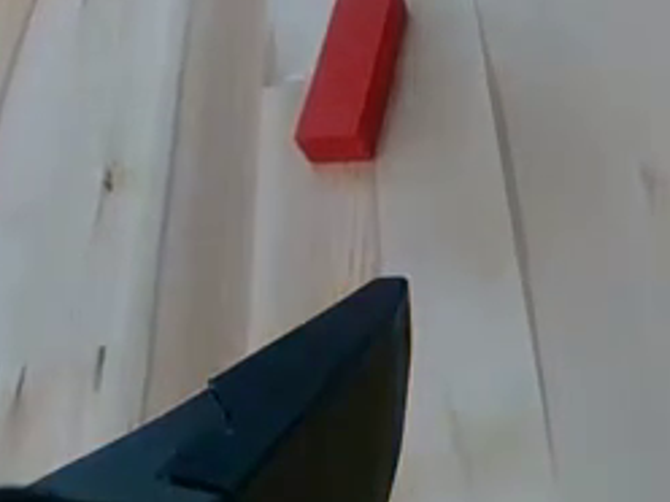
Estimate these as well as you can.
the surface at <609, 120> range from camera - 28.3 centimeters
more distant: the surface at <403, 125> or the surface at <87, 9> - The surface at <87, 9>
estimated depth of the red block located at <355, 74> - 31.3 centimeters
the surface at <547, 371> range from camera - 24.6 centimeters
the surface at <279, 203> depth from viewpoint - 31.4 centimeters
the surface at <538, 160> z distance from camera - 28.5 centimeters
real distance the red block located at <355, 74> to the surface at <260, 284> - 8.0 centimeters
